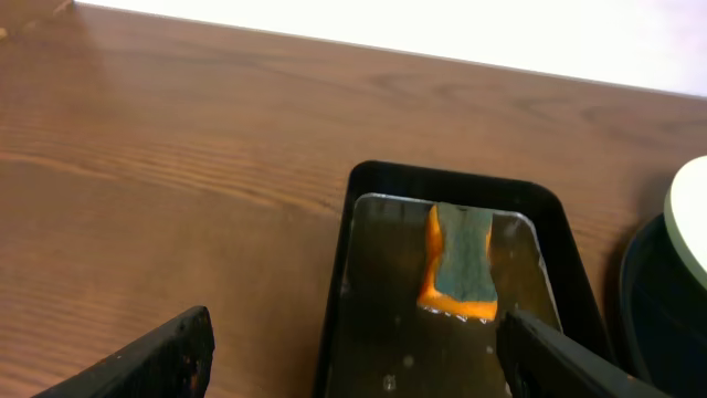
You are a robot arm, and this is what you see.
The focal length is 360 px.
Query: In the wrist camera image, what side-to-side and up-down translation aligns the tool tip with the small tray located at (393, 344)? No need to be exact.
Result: 3 cm to the right / 13 cm down
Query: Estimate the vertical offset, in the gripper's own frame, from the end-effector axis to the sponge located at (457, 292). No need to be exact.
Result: 10 cm down
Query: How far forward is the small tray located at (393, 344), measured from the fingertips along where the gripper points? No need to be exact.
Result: 11 cm
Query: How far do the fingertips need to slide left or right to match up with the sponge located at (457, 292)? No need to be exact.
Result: 7 cm to the right
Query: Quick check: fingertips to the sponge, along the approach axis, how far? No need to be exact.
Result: 13 cm
